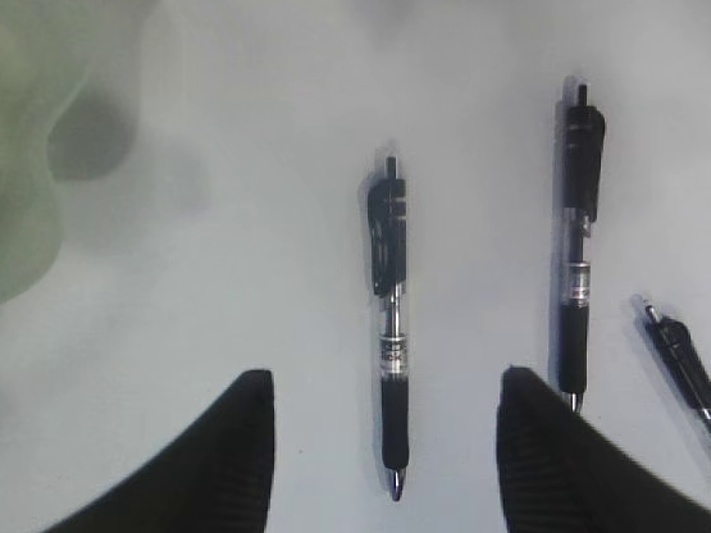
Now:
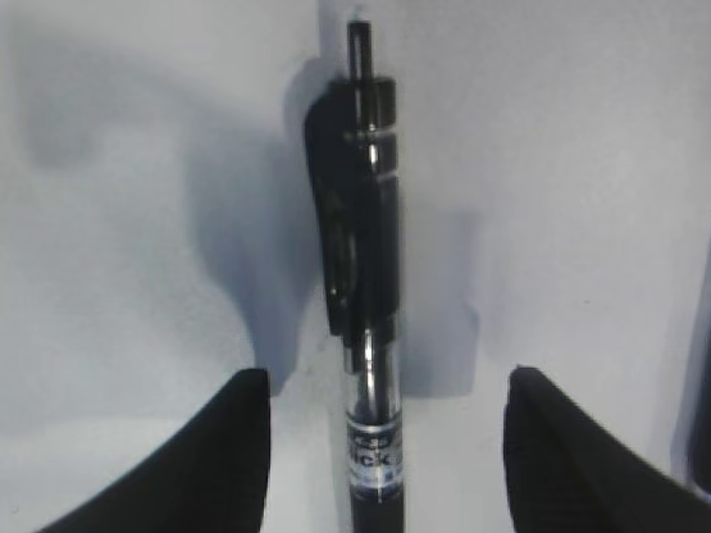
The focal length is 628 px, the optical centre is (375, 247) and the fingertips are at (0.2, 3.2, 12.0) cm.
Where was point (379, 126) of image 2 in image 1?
[398, 196]
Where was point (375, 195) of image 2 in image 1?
[397, 225]
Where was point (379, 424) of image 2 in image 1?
[396, 337]
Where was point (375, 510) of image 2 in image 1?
[393, 387]
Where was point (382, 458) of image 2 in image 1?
[397, 356]
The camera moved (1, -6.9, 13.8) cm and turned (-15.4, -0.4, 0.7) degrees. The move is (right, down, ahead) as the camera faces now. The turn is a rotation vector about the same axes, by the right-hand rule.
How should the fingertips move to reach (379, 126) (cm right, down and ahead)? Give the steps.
In image 1: (398, 196)
Lens distortion: small
Corrected for the turn = (398, 196) rotated by (15.4, 0.4, -0.7) degrees = (402, 18)
Disparity in y = 18 − 126 = -108 px
Pixels from centre = 18 − 247 = -229 px
Depth = (focal length × move down − pixels from centre × move ahead) / disparity = (628 × (-6.9) − (-229) × 13.8) / (-108) = (-4333.2 − (-3160.2)) / (-108) = -1173 / (-108) = 10.9 cm
Right of the camera = (x − centre x) × depth / focal length = (379 − 375) × 10.9 / 628 = 0.1 cm
Down from the camera = (y − centre y) × depth / focal length = (126 − 247) × 10.9 / 628 = -2.1 cm
From the fingertips = (right, down, depth) − fingertips = (0.1, -2.1, 10.9) − (0.2, 3.2, 12.0) = (-0.1, -5.3, -1.1) cm
Would the fingertips close on that exact spot? no
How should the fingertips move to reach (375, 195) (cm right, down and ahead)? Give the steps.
In image 1: (397, 225)
Lens distortion: small
Corrected for the turn = (397, 225) rotated by (15.4, 0.4, -0.7) degrees = (401, 50)
Disparity in y = 50 − 195 = -145 px
Pixels from centre = 50 − 247 = -197 px
Depth = (focal length × move down − pixels from centre × move ahead) / disparity = (628 × (-6.9) − (-197) × 13.8) / (-145) = (-4333.2 − (-2718.6)) / (-145) = -1614.6 / (-145) = 11.1 cm
Right of the camera = (x − centre x) × depth / focal length = (375 − 375) × 11.1 / 628 = 0.0 cm
Down from the camera = (y − centre y) × depth / focal length = (195 − 247) × 11.1 / 628 = -0.9 cm
From the fingertips = (right, down, depth) − fingertips = (0.0, -0.9, 11.1) − (0.2, 3.2, 12.0) = (-0.2, -4.1, -0.9) cm
Would the fingertips close on that exact spot? no
